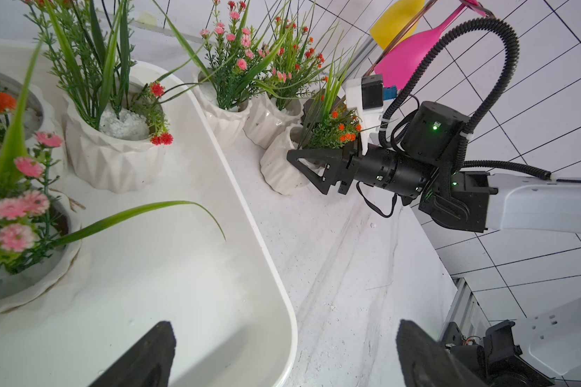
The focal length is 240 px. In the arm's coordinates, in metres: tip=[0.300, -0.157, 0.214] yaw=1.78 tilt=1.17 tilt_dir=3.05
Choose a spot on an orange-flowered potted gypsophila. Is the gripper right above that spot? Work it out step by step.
Orange-flowered potted gypsophila: at (279, 169)
Spot straight below the gripper: (166, 354)
Gap right in the picture ~ 0.102 m
Gap up in the picture ~ 0.237 m
Picture right, in the arm's axes = (cos(yaw), sin(yaw)) = (cos(1.78), sin(1.78)) = (-0.208, 0.978)
Picture up, in the arm's axes = (-sin(yaw), cos(yaw)) = (-0.978, -0.208)
Move = gap right * picture right + gap up * picture up = 0.102 * (-0.208, 0.978) + 0.237 * (-0.978, -0.208) = (-0.253, 0.050) m
Goal = tip + move = (0.300, -0.157) + (-0.253, 0.050) = (0.047, -0.107) m
Distance to move = sqrt((-0.253)**2 + 0.050**2) = 0.258 m
Lined up (within 0.02 m)? 0.258 >= 0.02, so no
